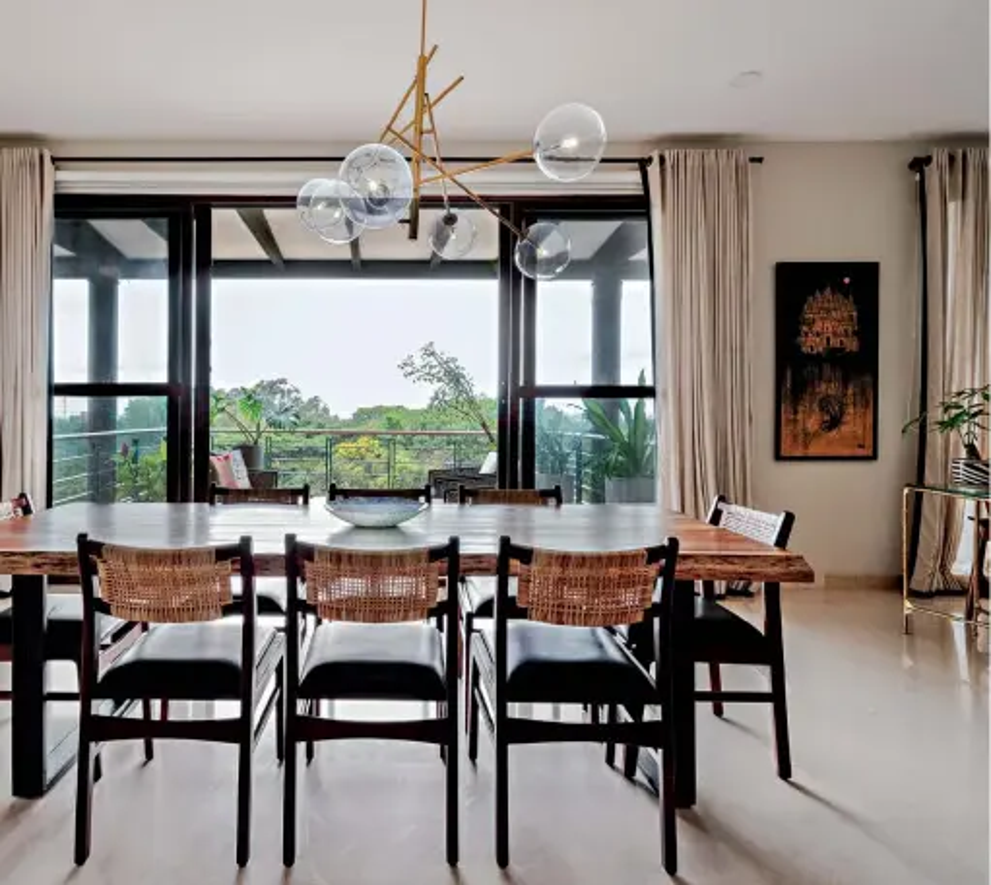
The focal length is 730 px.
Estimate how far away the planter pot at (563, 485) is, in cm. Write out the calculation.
Endpoints: (535, 483), (574, 483)
Physical span ≈ 25.1 cm
Span in the image = 574 - 535 = 39 px
Distance = focal length · physical span / span in the image = 730 · 25.1 / 39 = 469.8 cm
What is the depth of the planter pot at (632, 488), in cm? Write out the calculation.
Endpoints: (604, 490), (655, 490)
Physical span ≈ 32.2 cm
Span in the image = 655 - 604 = 51 px
Distance = focal length · physical span / span in the image = 730 · 32.2 / 51 = 460.9 cm
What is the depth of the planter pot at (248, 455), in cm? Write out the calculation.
Endpoints: (233, 448), (262, 448)
Physical span ≈ 28.2 cm
Span in the image = 262 - 233 = 29 px
Distance = focal length · physical span / span in the image = 730 · 28.2 / 29 = 709.9 cm
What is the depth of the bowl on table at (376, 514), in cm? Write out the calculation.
Endpoints: (325, 506), (427, 506)
Physical span ≈ 31.9 cm
Span in the image = 427 - 325 = 102 px
Distance = focal length · physical span / span in the image = 730 · 31.9 / 102 = 228.3 cm
